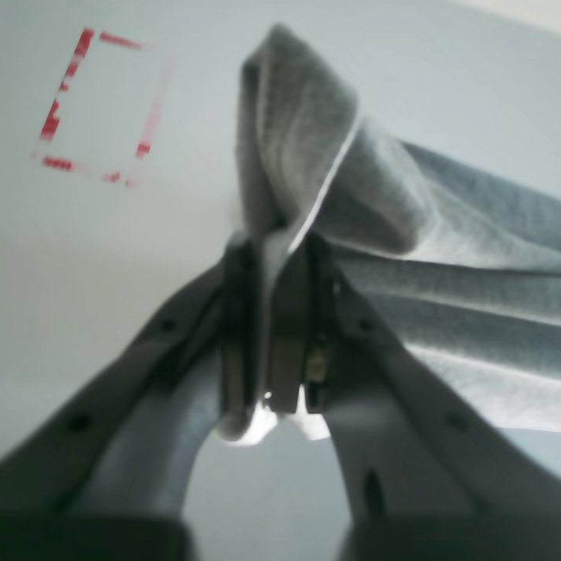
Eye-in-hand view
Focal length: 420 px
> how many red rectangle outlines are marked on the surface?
there's one red rectangle outline.
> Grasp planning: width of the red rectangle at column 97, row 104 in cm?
9.1 centimeters
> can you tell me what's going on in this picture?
a dark two-jawed gripper is pinching the end of a folded grey cloth on a pale surface, with a patchy red rectangle outline marked nearby.
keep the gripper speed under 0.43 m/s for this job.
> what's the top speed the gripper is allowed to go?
it has to stay under 0.43 m/s.
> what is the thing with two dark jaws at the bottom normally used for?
gripping and picking things up
